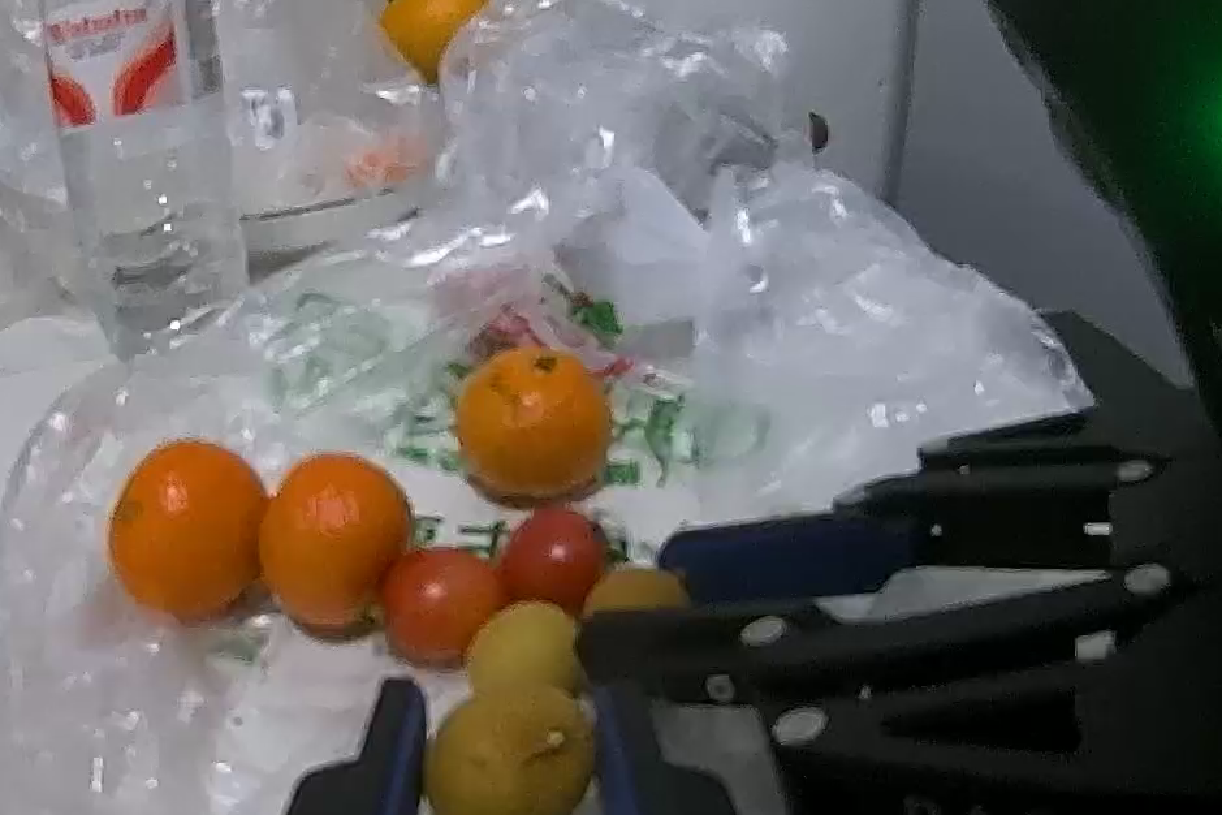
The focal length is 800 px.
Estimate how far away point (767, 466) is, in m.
0.239
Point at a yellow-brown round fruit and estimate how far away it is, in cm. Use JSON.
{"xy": [513, 757], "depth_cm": 10.7}
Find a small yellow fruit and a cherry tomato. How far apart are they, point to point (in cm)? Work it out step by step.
Small yellow fruit: at (629, 586), depth ≈ 17.1 cm
Cherry tomato: at (441, 598), depth ≈ 17.1 cm
Gap in the image plane ≈ 4.1 cm
Depth gap = 17.1 - 17.1 = 0.0 cm
Distance = sqrt(gap in the image plane^2 + depth gap^2) = sqrt(4.1^2 + 0.0^2) = 4.1 cm
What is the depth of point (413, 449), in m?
0.252
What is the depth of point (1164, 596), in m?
0.080
